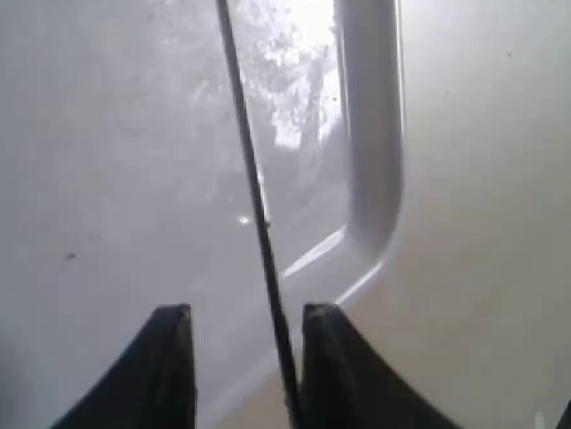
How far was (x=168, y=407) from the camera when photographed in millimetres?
89

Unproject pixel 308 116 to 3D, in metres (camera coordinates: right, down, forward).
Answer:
(0.007, -0.028, 0.182)

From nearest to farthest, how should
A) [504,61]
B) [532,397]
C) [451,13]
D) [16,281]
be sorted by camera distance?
[16,281] → [451,13] → [504,61] → [532,397]

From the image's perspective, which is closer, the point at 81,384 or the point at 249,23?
the point at 81,384

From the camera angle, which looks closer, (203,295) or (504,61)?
(203,295)

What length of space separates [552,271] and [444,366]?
0.499 feet

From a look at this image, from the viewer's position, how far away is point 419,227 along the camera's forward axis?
0.251 m

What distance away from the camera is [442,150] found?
0.259 metres

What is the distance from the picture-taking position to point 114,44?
0.124 meters

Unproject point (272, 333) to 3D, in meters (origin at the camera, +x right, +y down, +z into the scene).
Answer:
(-0.004, 0.033, 0.179)

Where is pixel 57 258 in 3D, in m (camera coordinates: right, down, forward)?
(-0.044, 0.008, 0.121)

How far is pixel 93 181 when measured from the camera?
0.409ft

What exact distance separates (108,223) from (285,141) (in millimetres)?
62

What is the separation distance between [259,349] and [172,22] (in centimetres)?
9.0

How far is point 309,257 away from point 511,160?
0.570 ft

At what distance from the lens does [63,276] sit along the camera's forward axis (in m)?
0.123

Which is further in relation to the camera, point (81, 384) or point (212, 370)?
point (212, 370)

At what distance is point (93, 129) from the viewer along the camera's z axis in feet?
0.404

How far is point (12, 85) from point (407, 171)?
15.9 centimetres

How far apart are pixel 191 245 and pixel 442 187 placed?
14.4 cm

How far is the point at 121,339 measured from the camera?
5.40 inches

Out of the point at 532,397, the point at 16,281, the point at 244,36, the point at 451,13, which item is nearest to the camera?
the point at 16,281

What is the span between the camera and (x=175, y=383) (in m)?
0.095
